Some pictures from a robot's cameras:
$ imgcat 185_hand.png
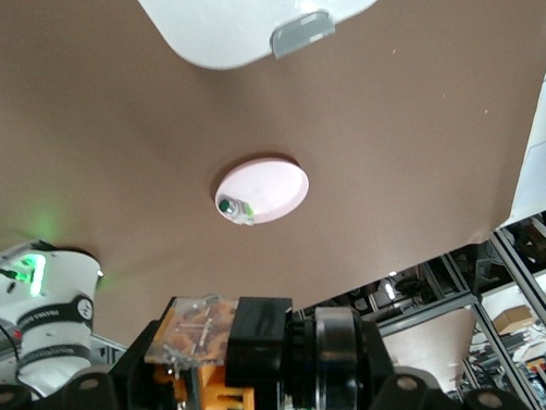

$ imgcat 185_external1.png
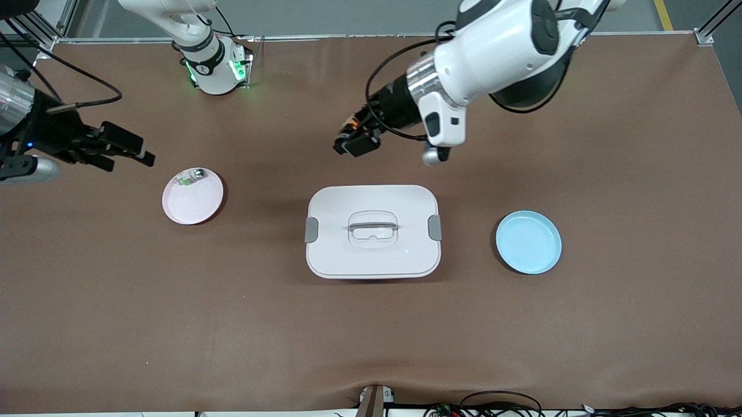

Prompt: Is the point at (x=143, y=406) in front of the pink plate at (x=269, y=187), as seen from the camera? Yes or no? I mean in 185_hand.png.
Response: Yes

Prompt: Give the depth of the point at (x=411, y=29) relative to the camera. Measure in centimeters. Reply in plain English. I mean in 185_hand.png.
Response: 61.5 cm from the camera.

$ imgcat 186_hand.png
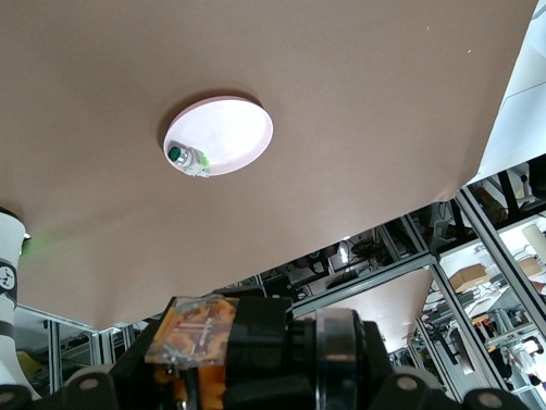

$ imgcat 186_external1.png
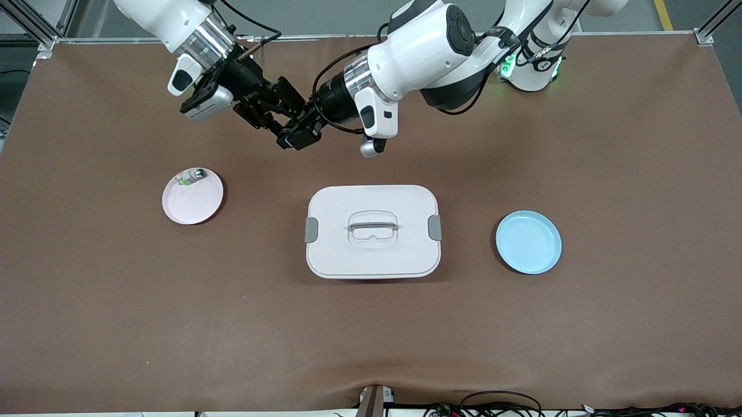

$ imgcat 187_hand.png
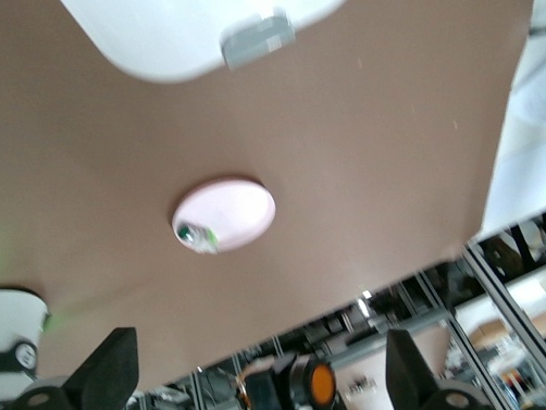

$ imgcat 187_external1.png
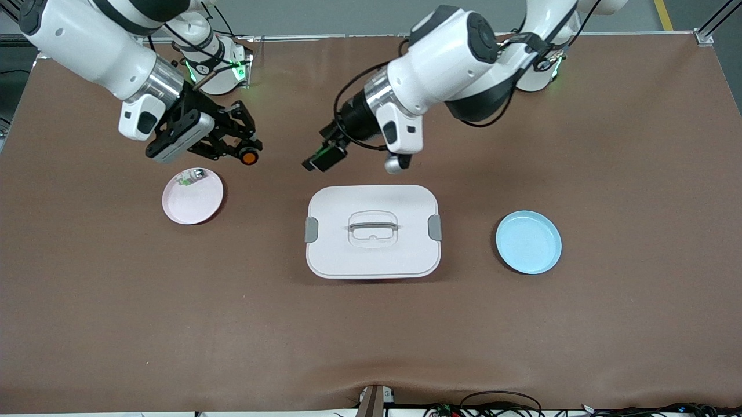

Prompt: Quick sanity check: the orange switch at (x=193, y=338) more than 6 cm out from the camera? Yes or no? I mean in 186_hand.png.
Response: Yes

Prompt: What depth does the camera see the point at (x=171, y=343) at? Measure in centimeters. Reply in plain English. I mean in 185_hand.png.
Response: Maybe 13.2 cm.

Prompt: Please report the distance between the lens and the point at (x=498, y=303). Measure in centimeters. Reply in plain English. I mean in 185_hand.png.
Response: The point at (x=498, y=303) sits about 192.7 cm away.

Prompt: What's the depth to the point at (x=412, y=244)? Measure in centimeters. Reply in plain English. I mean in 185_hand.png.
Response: Its depth is about 120.2 cm.

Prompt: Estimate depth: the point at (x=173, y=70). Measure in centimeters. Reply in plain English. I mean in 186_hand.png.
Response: Maybe 57.2 cm.

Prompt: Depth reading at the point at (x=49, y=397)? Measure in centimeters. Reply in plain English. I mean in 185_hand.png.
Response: Close to 11.4 cm.

